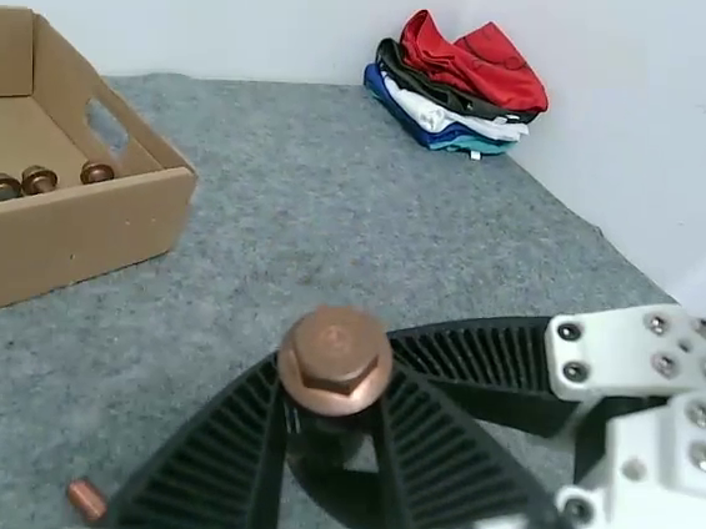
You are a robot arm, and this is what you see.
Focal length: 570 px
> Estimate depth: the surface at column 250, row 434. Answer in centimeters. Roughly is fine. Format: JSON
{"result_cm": 10}
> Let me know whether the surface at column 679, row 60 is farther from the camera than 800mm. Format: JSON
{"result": false}
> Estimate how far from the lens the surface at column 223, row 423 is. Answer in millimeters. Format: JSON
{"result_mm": 102}
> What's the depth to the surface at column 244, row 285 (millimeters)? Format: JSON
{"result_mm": 367}
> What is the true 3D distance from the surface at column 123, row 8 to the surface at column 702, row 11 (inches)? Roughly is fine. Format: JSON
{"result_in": 22}
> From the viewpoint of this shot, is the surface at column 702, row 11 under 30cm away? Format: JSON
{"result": false}
